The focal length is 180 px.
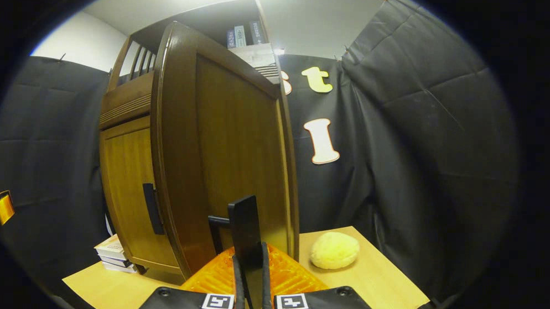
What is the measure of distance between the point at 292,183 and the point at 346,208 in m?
0.950

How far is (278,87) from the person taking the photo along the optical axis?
0.362m

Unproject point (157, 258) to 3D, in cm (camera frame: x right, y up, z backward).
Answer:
(-34.5, -35.1, -35.9)

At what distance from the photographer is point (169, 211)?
0.107m

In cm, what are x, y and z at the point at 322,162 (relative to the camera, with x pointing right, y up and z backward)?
(30.6, -5.2, -112.3)

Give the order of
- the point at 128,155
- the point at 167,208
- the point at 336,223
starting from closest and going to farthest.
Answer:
the point at 167,208
the point at 128,155
the point at 336,223

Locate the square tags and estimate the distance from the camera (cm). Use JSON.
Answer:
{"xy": [218, 303], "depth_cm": 4.6}

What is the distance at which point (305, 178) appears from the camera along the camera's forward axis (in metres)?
1.113

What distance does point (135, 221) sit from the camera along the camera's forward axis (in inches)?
13.85

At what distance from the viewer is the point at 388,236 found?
30.03 inches

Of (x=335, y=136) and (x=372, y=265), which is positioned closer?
(x=372, y=265)

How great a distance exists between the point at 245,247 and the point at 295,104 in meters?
1.184

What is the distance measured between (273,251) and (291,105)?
3.814 feet

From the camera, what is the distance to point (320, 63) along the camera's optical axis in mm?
1283

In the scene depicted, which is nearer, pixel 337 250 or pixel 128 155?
pixel 128 155

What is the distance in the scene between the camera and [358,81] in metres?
1.058

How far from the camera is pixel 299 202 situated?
1.106m

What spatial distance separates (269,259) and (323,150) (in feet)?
3.570
